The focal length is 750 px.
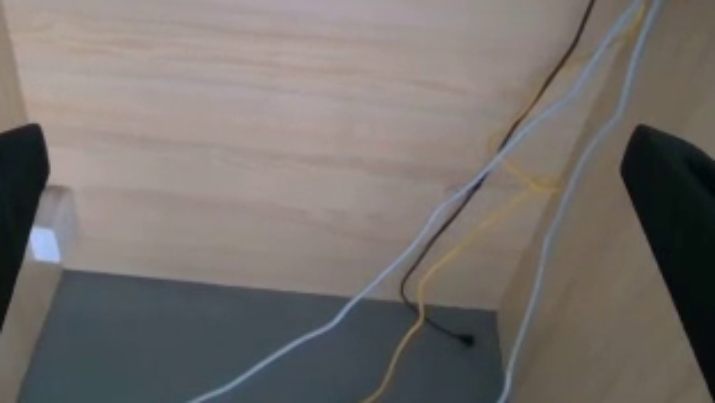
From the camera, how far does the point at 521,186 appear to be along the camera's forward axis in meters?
1.087

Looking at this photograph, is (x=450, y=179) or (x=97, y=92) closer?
(x=97, y=92)

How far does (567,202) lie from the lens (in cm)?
104.3

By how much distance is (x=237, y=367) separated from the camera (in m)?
1.190

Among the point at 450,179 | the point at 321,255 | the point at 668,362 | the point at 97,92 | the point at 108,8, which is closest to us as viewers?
the point at 668,362

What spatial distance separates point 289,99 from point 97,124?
0.900 feet

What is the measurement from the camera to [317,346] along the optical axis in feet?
4.016

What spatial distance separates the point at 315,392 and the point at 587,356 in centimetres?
42.2

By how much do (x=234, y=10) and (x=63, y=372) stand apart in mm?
650

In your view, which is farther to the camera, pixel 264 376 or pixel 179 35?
pixel 264 376

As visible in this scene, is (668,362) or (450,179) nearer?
(668,362)

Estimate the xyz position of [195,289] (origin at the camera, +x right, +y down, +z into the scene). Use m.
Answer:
(-0.274, 0.150, 1.267)

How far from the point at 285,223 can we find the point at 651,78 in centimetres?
55.5

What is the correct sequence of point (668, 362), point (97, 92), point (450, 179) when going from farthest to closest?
point (450, 179), point (97, 92), point (668, 362)

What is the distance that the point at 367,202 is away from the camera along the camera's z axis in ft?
3.709

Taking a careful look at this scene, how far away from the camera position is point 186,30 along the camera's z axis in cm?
91.5

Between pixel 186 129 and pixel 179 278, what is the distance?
33.4 cm

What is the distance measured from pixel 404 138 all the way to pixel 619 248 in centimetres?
30.6

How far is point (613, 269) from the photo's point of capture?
35.74 inches

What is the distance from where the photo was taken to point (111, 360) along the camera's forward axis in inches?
46.64

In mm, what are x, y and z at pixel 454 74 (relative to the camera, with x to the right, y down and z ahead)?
(118, -158, 961)

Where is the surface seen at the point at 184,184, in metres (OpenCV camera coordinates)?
(-0.258, -0.024, 1.106)

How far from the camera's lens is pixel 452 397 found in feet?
3.943
